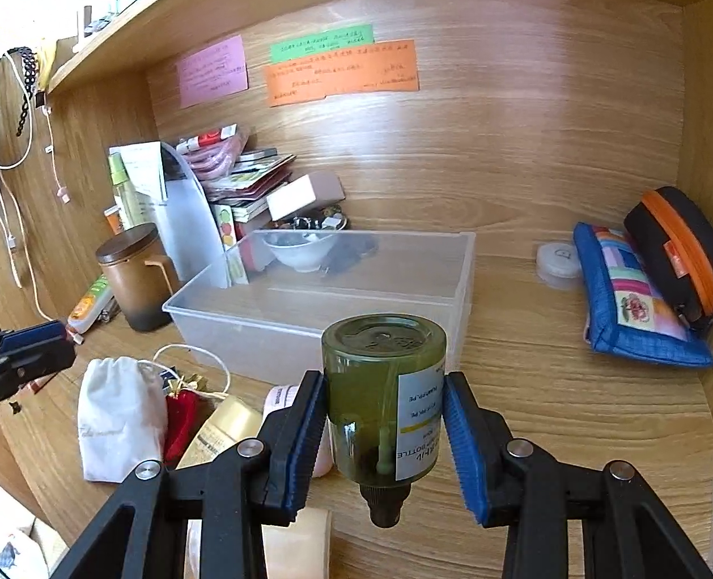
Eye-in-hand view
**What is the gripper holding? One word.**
Bottle

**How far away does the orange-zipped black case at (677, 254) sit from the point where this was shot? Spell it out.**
Nineteen centimetres

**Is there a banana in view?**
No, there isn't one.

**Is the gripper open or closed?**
Partly open, around an object

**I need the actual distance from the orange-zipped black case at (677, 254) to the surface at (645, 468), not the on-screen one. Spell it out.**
Seventeen centimetres

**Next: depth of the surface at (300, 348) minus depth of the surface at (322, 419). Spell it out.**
Fourteen centimetres

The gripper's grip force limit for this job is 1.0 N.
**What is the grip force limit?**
The grip force limit is 1.0 N.

